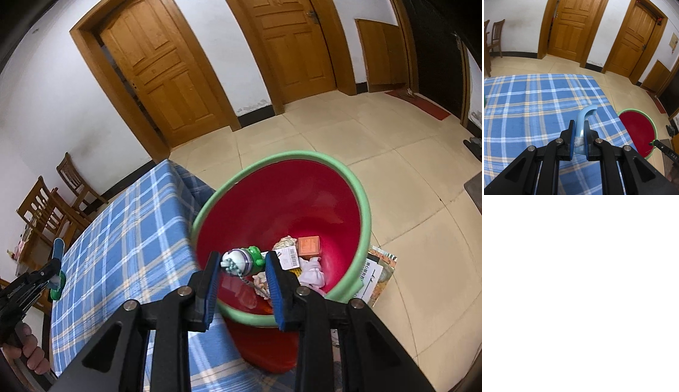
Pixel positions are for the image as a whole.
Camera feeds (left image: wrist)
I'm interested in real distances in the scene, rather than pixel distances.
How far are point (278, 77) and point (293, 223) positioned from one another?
5.829 ft

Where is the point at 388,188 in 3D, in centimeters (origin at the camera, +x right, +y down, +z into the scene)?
(74.3, -10.4, 71.1)

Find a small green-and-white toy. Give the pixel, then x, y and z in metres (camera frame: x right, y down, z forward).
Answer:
[242,261], at (0.001, 0.033, 0.117)

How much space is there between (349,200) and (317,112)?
62.31 inches

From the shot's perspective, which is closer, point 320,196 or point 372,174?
point 320,196

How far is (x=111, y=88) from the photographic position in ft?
3.709

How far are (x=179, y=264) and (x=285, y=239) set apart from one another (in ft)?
0.944

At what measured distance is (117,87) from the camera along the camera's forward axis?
3.993 ft

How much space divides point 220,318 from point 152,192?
0.953 feet

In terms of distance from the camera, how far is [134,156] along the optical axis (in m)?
1.727

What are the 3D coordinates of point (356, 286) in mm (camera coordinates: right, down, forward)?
(117, 79, 151)

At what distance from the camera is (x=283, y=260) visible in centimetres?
38.1

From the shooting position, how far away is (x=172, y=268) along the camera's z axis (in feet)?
0.651

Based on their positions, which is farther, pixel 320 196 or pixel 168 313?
pixel 320 196

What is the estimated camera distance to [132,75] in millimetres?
1316

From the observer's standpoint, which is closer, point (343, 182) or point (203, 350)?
point (203, 350)

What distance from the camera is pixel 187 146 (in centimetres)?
192.1

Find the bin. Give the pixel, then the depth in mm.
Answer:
(355, 193), 182 mm

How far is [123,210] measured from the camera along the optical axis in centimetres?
35.3
